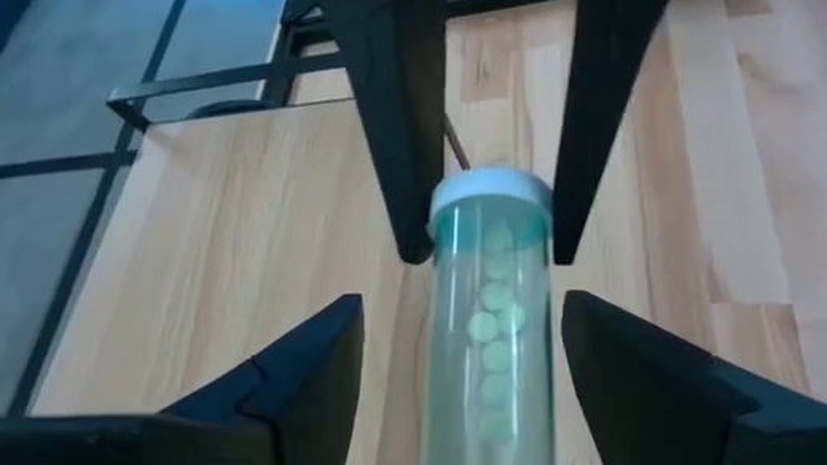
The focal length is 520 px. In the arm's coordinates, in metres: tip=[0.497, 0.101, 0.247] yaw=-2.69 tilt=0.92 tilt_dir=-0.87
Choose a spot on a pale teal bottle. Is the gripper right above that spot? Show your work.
Pale teal bottle: pixel (489, 406)
Where the gripper would land: (462, 316)
Gap right in the picture ≈ 0.007 m
Gap up in the picture ≈ -0.021 m
Picture right, in the arm's axes = (cos(yaw), sin(yaw)) = (cos(-2.69), sin(-2.69)) = (-0.900, -0.436)
Picture up, in the arm's axes = (-sin(yaw), cos(yaw)) = (0.436, -0.900)
Move = gap right × picture right + gap up × picture up = 0.007 × (-0.900, -0.436) + (-0.021) × (0.436, -0.900) = (-0.015, 0.016) m
Goal = tip + move = (0.497, 0.101) + (-0.015, 0.016) = (0.482, 0.117) m
Distance to move = √((-0.015)² + 0.016²) = 0.022 m
Lined up (within 0.02 m)? 0.022 ≥ 0.02, so no
